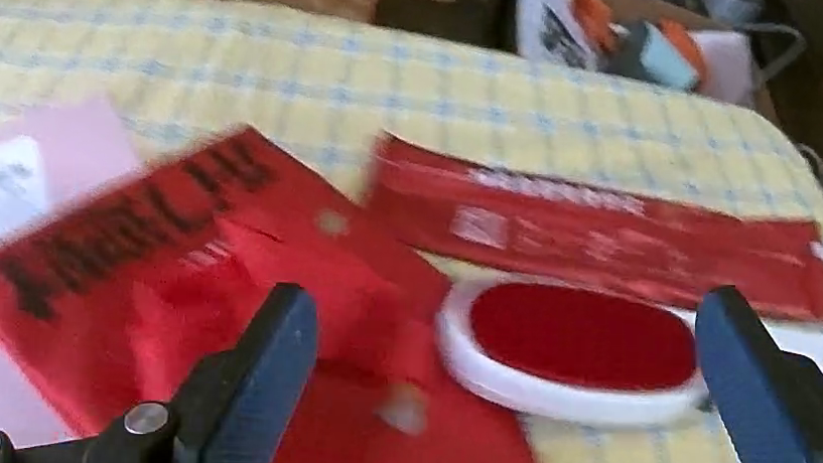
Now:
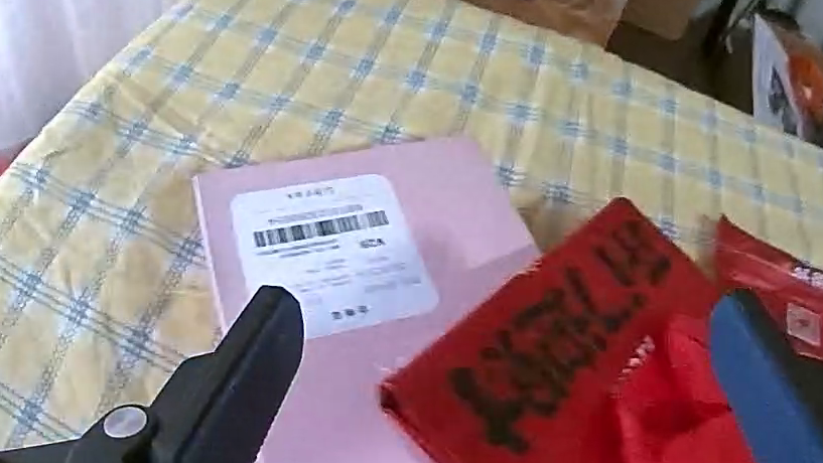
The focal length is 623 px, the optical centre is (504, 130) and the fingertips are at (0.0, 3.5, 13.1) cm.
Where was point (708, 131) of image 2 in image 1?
[392, 61]
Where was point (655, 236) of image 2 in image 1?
[269, 152]
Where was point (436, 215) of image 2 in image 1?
[68, 162]
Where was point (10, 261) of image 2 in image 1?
out of view
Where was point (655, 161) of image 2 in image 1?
[327, 96]
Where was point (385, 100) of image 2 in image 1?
[82, 88]
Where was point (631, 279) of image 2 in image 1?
[221, 189]
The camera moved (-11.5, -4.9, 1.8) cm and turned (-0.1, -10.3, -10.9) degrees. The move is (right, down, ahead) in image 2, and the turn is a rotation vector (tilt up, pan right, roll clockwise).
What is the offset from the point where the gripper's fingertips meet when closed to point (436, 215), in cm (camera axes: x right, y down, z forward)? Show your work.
In image 1: (68, 162)
Lens distortion: too large to triangulate
Depth by eye ≈ 22.2 cm
Right of the camera = (x - centre x) · depth / focal length = (436 - 504) · 22.2 / 623 = -2.4 cm
Down from the camera = (y - centre y) · depth / focal length = (215 - 130) · 22.2 / 623 = 3.0 cm
Offset = (right, down, depth) - fingertips = (-2.4, 3.0, 22.2) - (0.0, 3.5, 13.1) = (-2.4, -0.5, 9.1) cm
If I closed now, would that point be between the fingertips? no
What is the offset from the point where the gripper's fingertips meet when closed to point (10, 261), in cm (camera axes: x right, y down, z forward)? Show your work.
In image 1: out of view, so can't triangulate
Depth by eye ≈ 19.3 cm
Right of the camera ≈ -20.5 cm
Down from the camera ≈ 5.4 cm
Offset = (right, down, depth) - fingertips = (-20.5, 5.4, 19.3) - (0.0, 3.5, 13.1) = (-20.5, 1.9, 6.2) cm
If I closed now, would that point be between the fingertips? no
